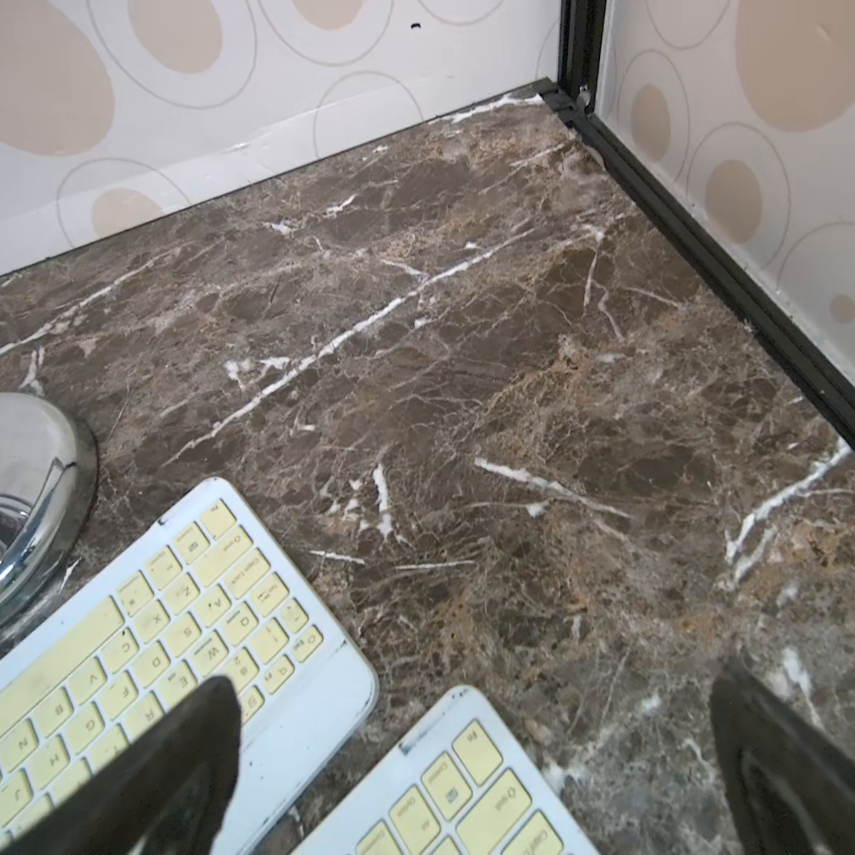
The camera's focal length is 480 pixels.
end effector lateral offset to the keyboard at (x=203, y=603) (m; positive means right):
-0.135
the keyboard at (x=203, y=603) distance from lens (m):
0.236
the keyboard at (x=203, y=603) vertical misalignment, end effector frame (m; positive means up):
-0.091
